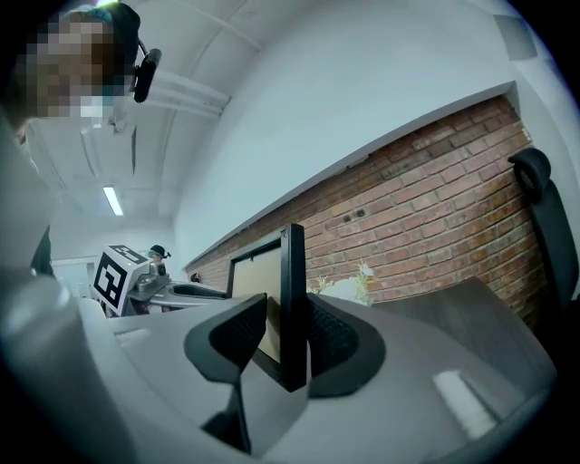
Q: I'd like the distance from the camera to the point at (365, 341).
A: 4.6 cm.
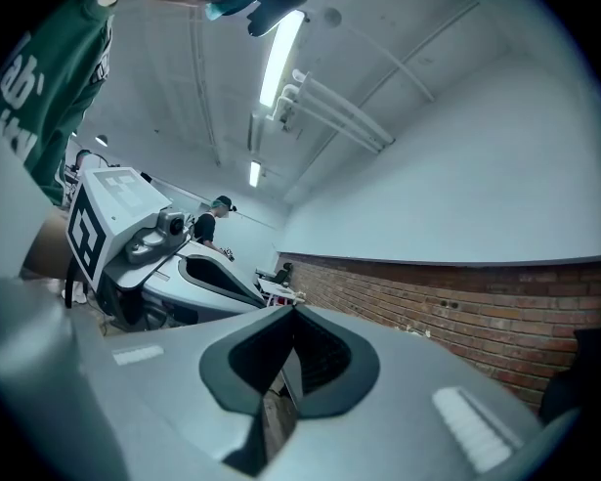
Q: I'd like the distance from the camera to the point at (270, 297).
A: 185.7 cm.
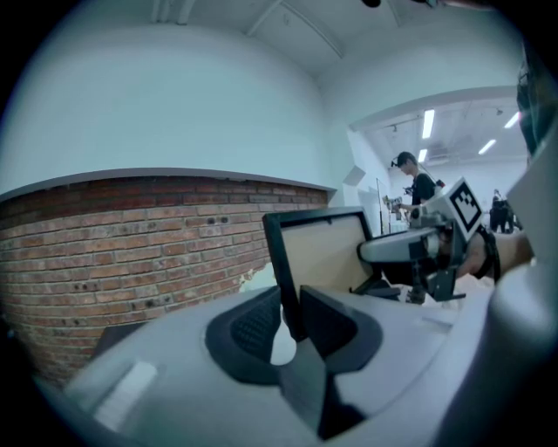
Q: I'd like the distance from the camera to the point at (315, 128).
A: 110.7 cm.
